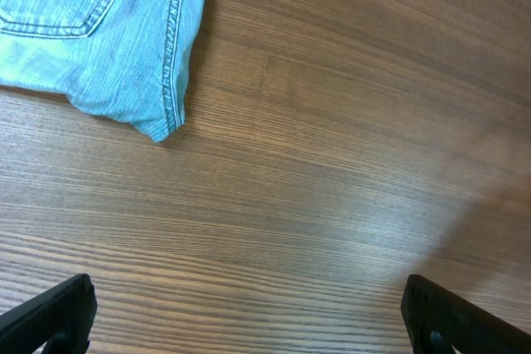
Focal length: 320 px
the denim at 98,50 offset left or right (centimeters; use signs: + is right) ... -12.3
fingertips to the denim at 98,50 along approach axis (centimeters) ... 20.4
